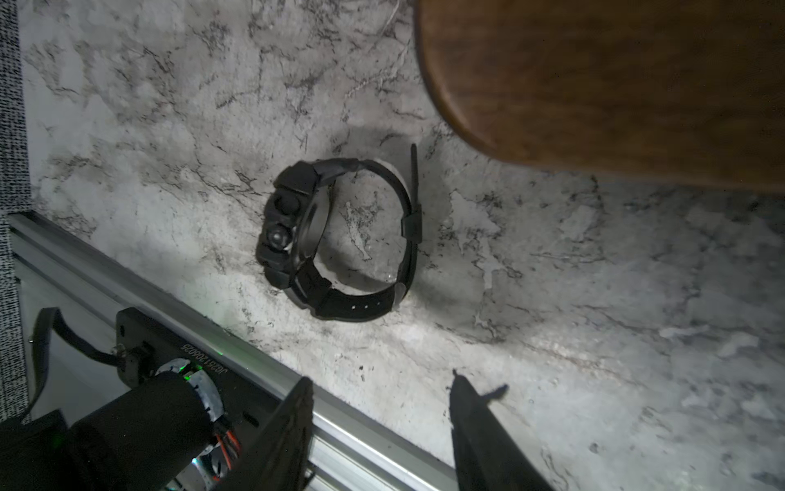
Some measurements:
In its own frame, the gripper should go toward the black round-dialled wristwatch at x=298, y=203 by 3cm to the left and 5cm up.
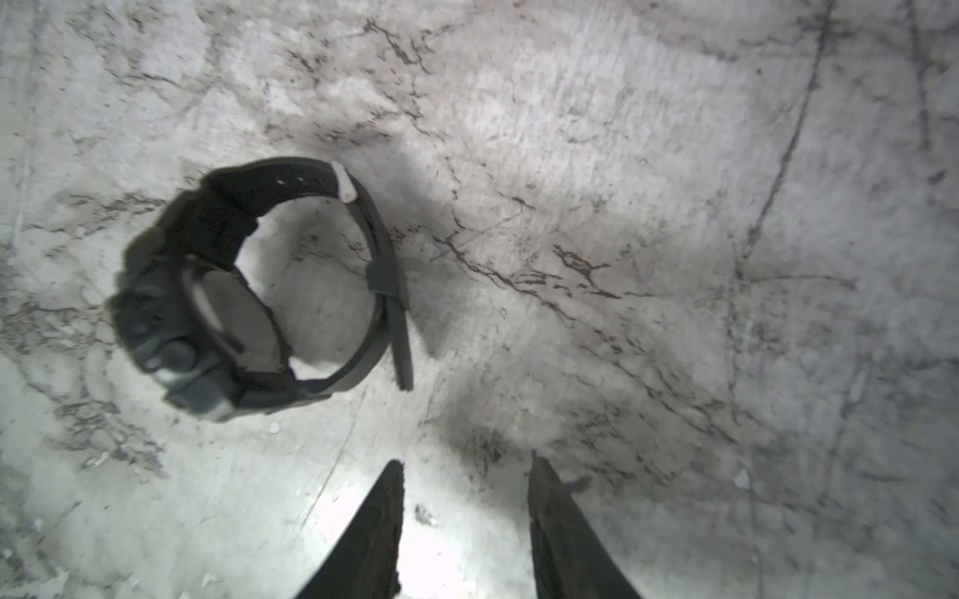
In its own frame, the gripper should go toward the black round-dialled wristwatch at x=201, y=335 by 7cm to the left and 4cm up.
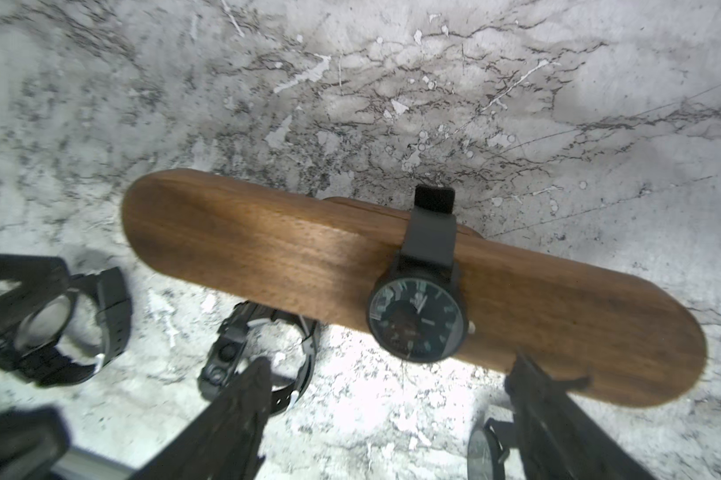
In its own frame, the gripper should go toward the black round-dialled wristwatch at x=417, y=308 by 1cm to the right and 0cm up.
